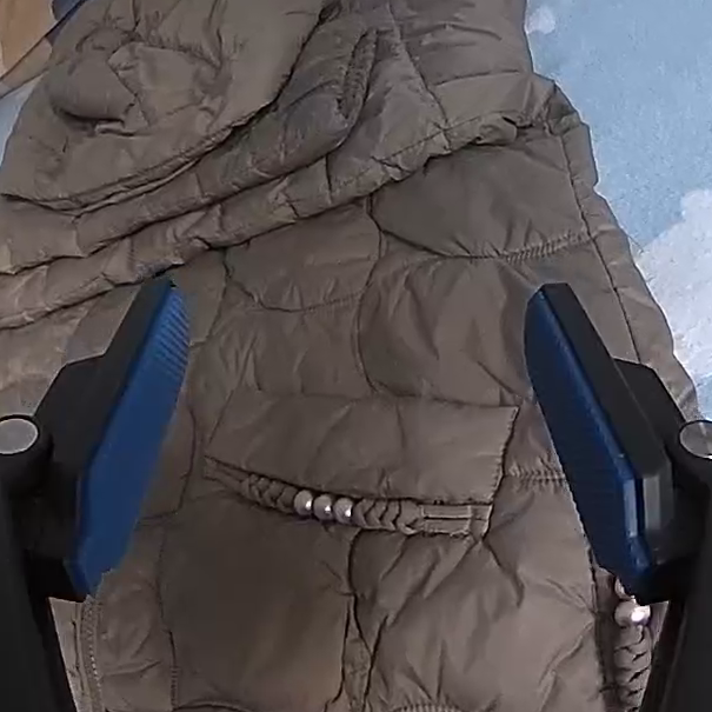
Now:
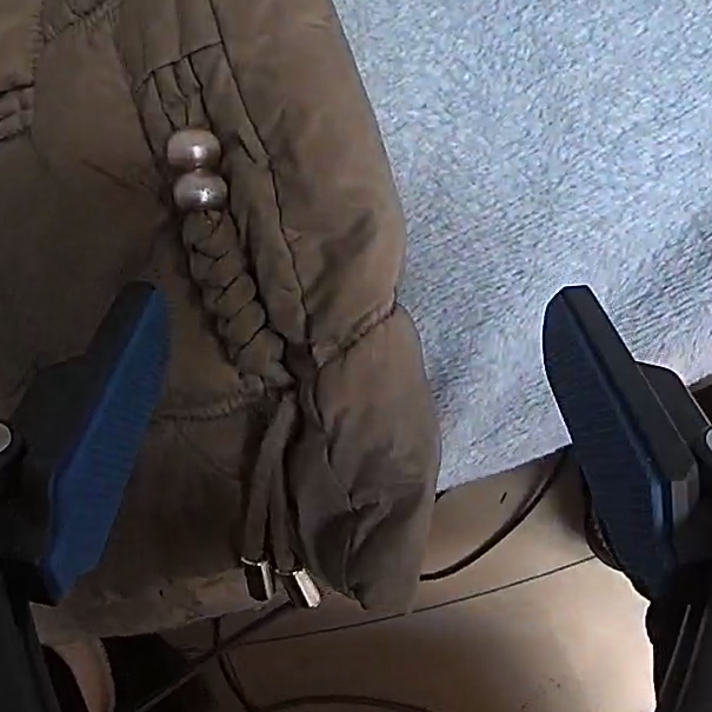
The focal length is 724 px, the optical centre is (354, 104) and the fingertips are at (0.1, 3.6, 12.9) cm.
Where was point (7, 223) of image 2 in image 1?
[446, 597]
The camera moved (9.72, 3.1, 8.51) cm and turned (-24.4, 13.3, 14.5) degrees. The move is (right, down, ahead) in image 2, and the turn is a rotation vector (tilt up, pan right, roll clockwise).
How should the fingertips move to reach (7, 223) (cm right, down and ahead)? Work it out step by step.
Match in image 1: (446, 597)
Lens distortion: too large to triangulate
Estimated depth ≈ 17.2 cm
Right of the camera ≈ -9.1 cm
Down from the camera ≈ 3.1 cm
Offset = (right, down, depth) − fingertips = (-9.1, 3.1, 17.2) − (0.1, 3.6, 12.9) = (-9.2, -0.5, 4.3) cm
Between the fingers? no
